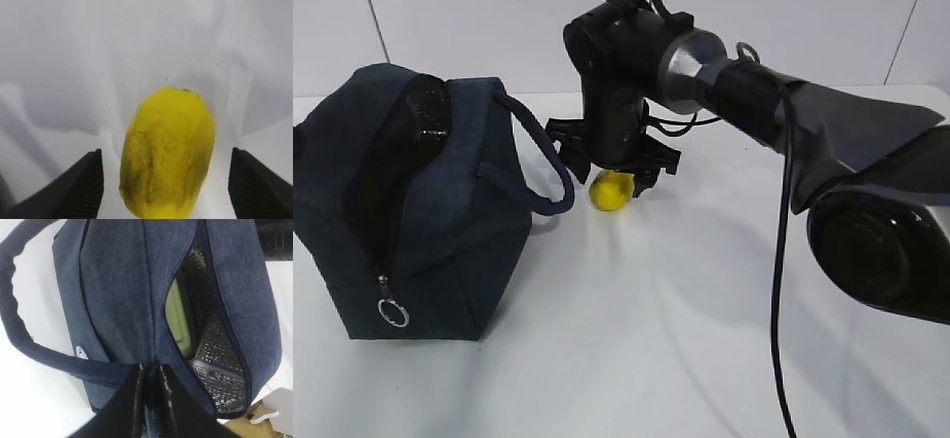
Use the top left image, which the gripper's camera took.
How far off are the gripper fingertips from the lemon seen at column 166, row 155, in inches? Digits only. 0.7
